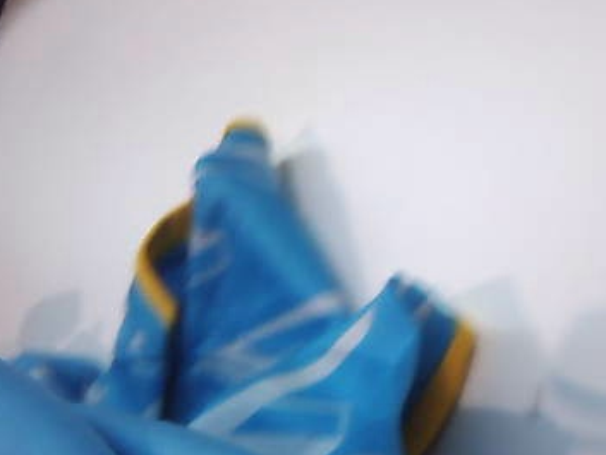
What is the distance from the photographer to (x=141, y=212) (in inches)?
17.84

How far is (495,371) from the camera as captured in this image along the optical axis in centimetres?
24.0

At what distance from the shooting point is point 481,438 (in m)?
0.237

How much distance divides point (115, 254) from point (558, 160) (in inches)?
11.44

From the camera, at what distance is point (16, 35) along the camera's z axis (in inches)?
29.42

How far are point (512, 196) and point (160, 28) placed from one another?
0.324 m

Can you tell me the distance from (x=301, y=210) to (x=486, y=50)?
106 millimetres

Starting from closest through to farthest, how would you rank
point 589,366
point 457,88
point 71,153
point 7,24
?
1. point 589,366
2. point 457,88
3. point 71,153
4. point 7,24

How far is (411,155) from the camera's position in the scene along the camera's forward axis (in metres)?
0.296

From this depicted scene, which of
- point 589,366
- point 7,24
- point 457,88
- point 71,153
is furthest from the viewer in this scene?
point 7,24

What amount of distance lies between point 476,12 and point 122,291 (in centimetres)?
25.0

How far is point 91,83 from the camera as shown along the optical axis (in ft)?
1.871

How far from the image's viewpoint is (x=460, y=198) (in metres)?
0.271

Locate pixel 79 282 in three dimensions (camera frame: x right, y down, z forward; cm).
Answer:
(-13.6, 3.4, 48.9)

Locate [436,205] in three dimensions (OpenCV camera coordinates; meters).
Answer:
(0.048, -0.008, 0.279)

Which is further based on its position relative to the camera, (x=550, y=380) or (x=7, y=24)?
(x=7, y=24)

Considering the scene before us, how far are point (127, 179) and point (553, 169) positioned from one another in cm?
30.0

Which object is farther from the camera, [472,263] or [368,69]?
[368,69]

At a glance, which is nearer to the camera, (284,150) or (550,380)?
(550,380)

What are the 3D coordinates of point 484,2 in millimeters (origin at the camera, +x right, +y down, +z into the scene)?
(68, -85, 291)

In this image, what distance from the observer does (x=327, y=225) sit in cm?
32.4

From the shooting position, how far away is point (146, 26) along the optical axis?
528 mm

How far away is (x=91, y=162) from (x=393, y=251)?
0.303 m
